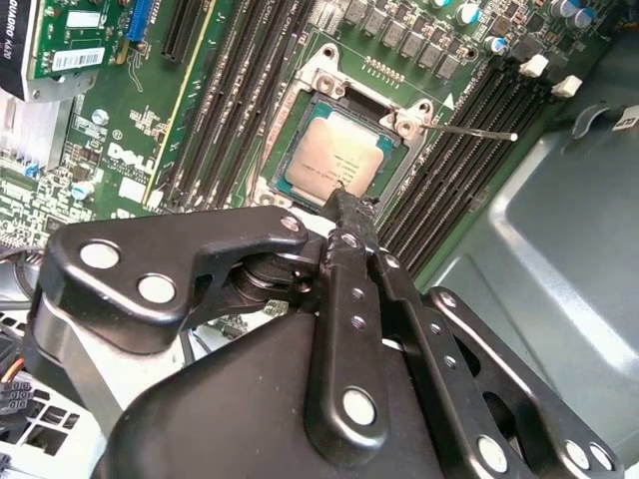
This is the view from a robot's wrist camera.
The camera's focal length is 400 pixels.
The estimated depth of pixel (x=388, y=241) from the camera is 9.4 inches.
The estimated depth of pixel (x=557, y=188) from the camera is 7.5 inches.
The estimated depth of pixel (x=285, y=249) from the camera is 4.2 inches.
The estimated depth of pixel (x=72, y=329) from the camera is 2.6 inches.
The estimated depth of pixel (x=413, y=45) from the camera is 7.2 inches.
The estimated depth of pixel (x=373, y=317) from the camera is 3.4 inches.
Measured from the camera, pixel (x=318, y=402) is 2.4 inches away.
